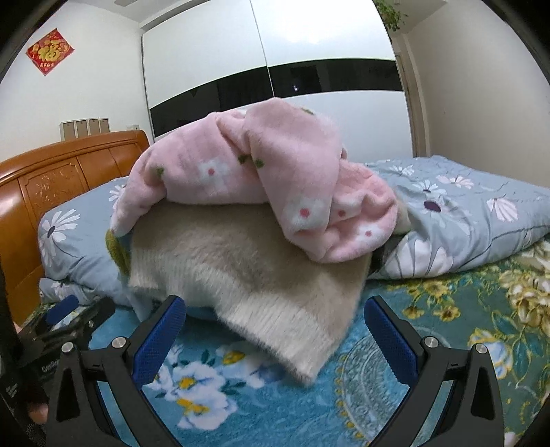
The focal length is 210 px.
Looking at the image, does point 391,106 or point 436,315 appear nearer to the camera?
point 436,315

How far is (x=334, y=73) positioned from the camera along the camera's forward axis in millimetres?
1172

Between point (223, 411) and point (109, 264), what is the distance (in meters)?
0.416

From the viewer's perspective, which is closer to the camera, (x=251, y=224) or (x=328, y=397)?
(x=328, y=397)

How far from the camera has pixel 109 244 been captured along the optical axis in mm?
252

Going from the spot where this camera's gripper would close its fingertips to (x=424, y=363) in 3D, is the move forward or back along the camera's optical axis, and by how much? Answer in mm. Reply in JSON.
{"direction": "back", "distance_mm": 77}

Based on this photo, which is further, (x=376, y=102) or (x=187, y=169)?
(x=376, y=102)

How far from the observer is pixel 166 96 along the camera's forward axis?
132.9 cm

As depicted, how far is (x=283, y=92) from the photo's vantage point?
4.222 feet

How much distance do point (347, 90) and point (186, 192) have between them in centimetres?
157.8

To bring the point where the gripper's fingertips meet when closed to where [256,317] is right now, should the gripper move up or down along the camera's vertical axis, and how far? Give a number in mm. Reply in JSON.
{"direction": "down", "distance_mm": 48}

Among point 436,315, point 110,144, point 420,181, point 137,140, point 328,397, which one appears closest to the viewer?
point 328,397

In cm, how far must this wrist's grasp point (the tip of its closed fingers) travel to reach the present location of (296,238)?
8.2

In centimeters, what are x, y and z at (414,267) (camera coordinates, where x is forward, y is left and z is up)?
(25.5, -20.2, -4.2)

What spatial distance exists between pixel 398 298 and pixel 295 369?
0.168 m

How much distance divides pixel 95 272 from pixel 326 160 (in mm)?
536

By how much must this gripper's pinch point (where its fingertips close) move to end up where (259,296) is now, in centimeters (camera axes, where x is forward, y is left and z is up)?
(9.7, 1.7, -2.7)

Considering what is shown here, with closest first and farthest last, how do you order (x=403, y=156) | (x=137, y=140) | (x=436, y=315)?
(x=436, y=315)
(x=137, y=140)
(x=403, y=156)

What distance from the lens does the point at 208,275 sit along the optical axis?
0.225 meters

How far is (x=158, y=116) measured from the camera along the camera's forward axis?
141.1cm

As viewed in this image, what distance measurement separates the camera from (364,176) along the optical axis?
0.866ft

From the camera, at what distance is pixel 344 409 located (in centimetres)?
13.8

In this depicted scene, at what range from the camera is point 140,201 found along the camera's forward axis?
0.669 feet

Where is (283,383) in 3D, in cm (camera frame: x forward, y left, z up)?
(18.2, -1.0, -15.0)

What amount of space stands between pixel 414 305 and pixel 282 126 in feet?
0.866

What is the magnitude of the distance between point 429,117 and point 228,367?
10.776 feet

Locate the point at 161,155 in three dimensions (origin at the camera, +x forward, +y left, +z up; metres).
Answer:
(0.199, 0.124, 0.091)
